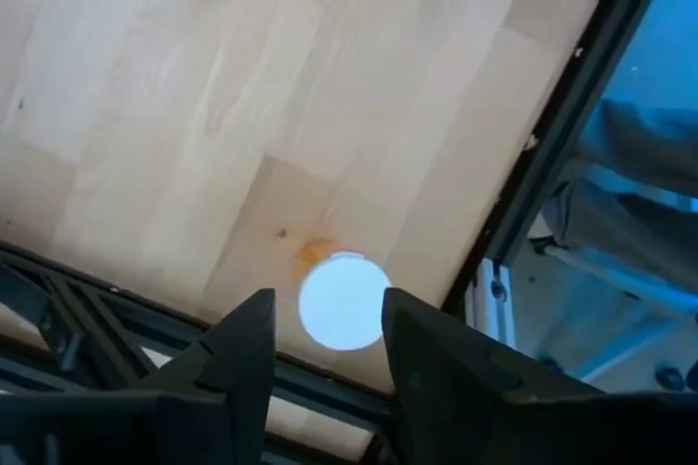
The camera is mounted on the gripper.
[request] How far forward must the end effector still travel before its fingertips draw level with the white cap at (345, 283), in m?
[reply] 0.080
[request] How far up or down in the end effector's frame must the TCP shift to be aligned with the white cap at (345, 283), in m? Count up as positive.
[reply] -0.032
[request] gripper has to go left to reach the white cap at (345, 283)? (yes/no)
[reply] no
